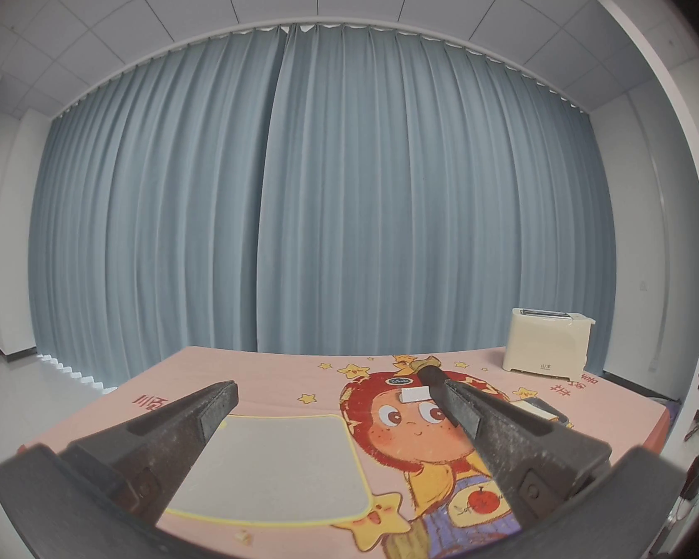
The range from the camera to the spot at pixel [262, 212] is 1028 millimeters.
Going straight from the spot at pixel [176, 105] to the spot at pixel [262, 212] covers 1095 millimeters.
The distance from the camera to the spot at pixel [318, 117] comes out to 1067 millimeters.
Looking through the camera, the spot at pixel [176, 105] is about 950 millimeters away.
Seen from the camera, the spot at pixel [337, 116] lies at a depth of 1081 millimeters.
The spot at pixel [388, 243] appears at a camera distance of 1133 millimeters.
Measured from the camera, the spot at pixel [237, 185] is 1036 millimeters away.
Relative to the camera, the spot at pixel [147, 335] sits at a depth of 1050 millimeters.
